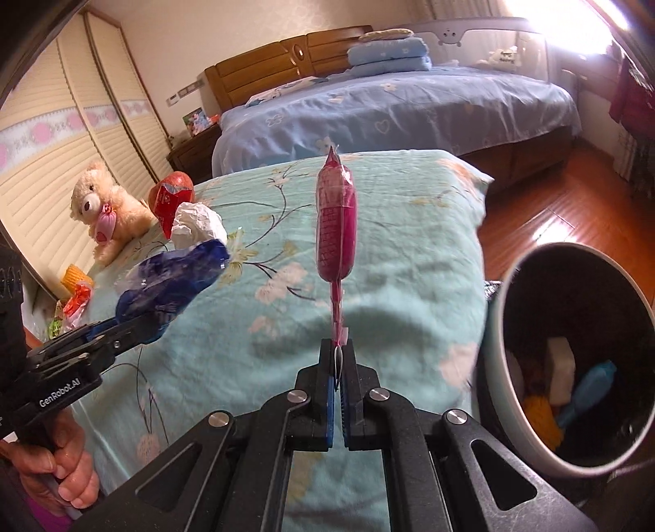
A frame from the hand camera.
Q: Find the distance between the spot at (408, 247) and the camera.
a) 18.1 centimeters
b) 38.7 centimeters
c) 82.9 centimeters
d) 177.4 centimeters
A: a
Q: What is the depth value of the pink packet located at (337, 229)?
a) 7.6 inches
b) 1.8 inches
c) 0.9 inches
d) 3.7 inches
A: d
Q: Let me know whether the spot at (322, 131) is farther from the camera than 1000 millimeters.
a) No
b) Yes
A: a
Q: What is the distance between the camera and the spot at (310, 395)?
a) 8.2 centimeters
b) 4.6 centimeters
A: a
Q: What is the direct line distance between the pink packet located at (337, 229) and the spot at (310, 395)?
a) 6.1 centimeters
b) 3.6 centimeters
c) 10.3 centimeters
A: a
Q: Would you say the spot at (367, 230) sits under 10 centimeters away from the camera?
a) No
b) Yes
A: a
